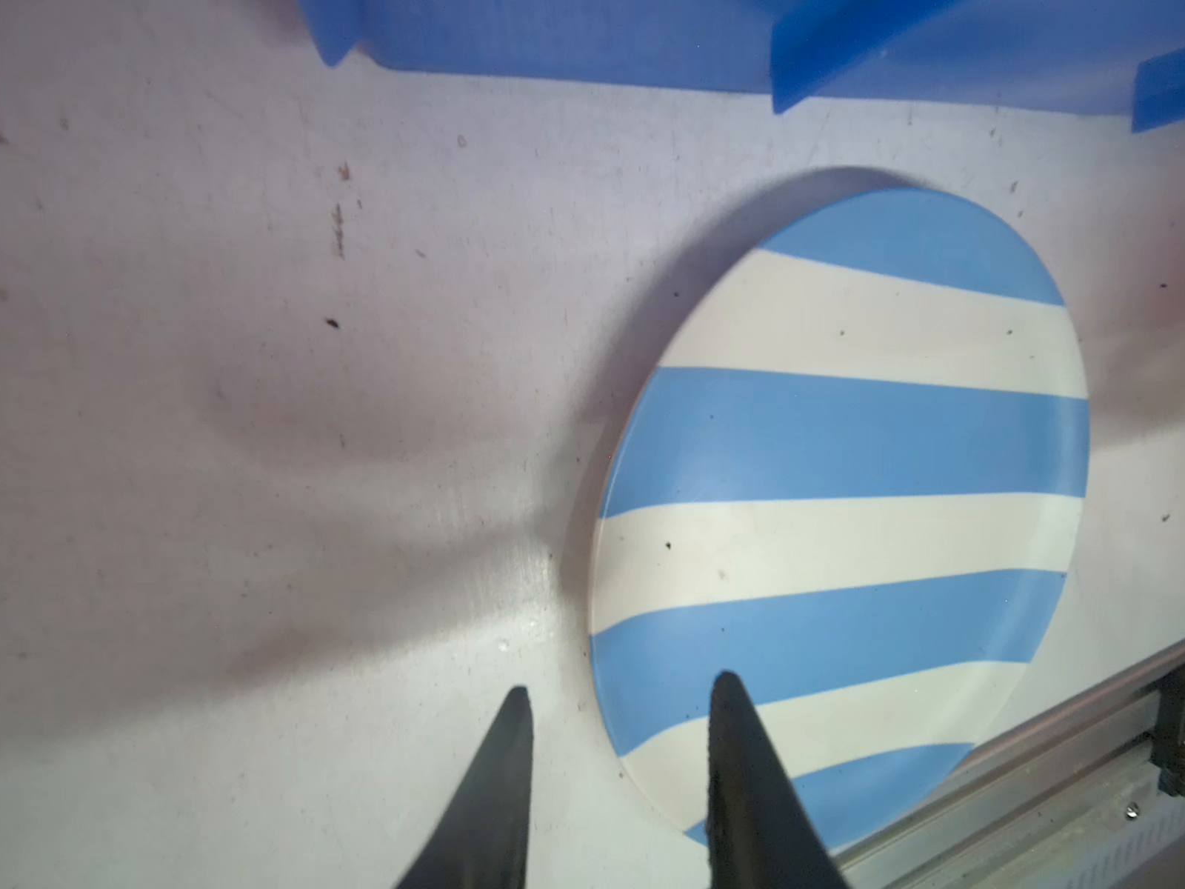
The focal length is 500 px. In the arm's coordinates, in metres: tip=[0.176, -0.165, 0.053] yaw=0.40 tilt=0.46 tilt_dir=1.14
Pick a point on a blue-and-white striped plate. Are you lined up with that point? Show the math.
Blue-and-white striped plate: at (841, 501)
Where the gripper would land: (527, 609)
Error right in the picture ≈ 0.096 m
Error up in the picture ≈ 0.022 m
Picture right, in the arm's axes = (cos(yaw), sin(yaw)) = (cos(0.40), sin(0.40)) = (0.921, 0.389)
Picture up, in the arm's axes = (-sin(yaw), cos(yaw)) = (-0.389, 0.921)
Move = error right × picture right + error up × picture up = 0.096 × (0.921, 0.389) + 0.022 × (-0.389, 0.921) = (0.080, 0.058) m
Target = tip + move = (0.176, -0.165) + (0.080, 0.058) = (0.256, -0.107) m
Length of the move = √(0.080² + 0.058²) = 0.099 m
Lined up (within 0.02 m)? 0.099 ≥ 0.02, so no
